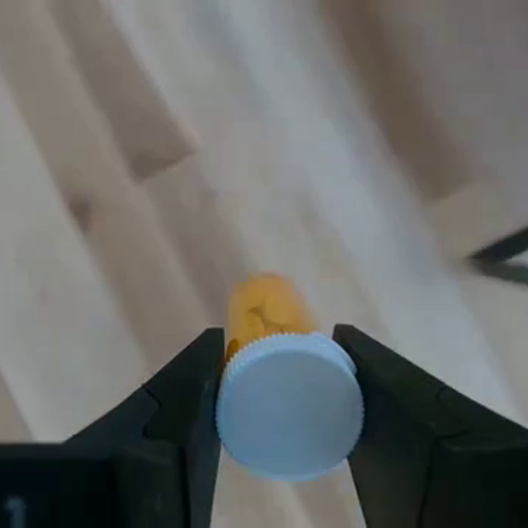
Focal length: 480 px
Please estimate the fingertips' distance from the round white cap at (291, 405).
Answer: approx 2.9 centimetres
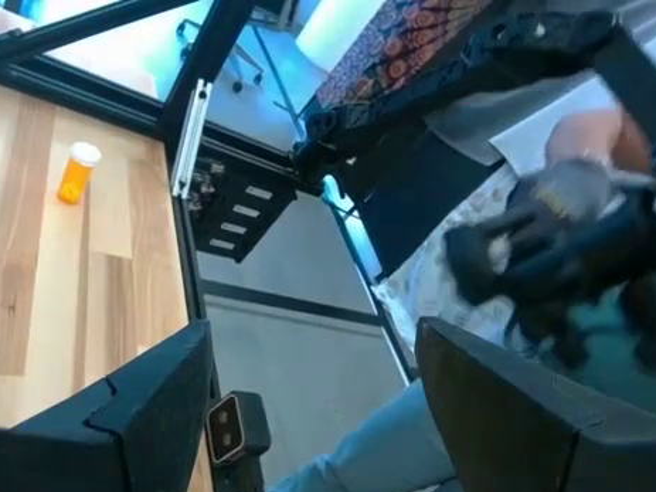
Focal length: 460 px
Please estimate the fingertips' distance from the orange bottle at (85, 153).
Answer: approx 39.8 centimetres
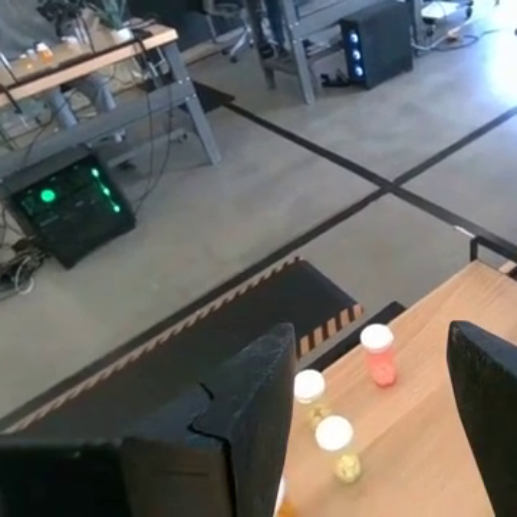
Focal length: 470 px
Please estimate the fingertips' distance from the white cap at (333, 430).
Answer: approx 25.2 centimetres
